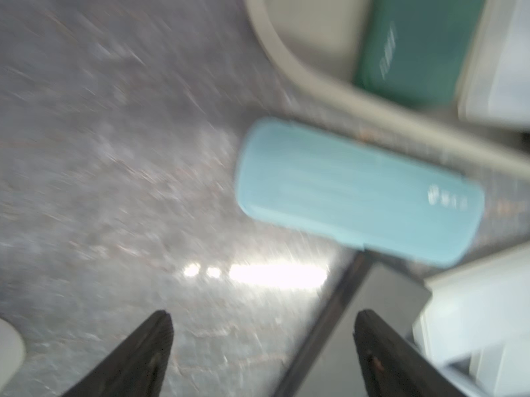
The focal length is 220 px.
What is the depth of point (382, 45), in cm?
15.0
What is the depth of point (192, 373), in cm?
23.0
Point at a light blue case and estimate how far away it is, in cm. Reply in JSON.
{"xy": [315, 182], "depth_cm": 18.4}
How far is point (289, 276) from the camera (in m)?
0.216
